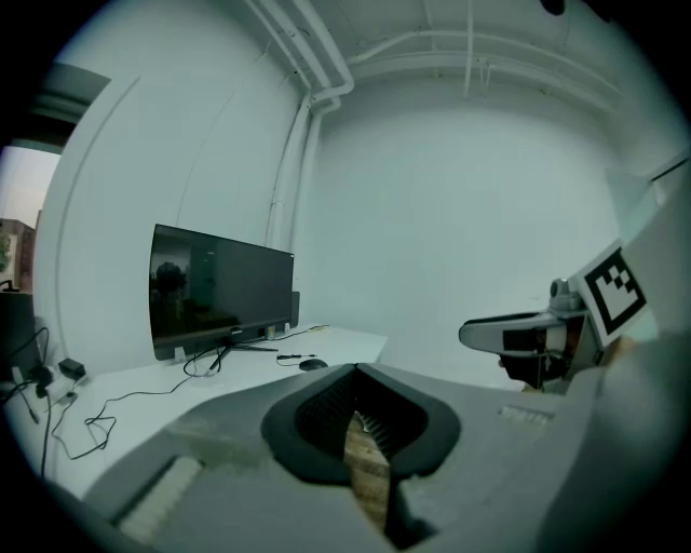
nearer of the spot at x=315, y=359 and the spot at x=332, y=270 ... the spot at x=315, y=359
the spot at x=334, y=251 vs the spot at x=443, y=325 farther ... the spot at x=334, y=251
which nearer the spot at x=224, y=224 or the spot at x=307, y=175 ... the spot at x=224, y=224
the spot at x=334, y=251 to the spot at x=307, y=175 dist ... 63.1 cm
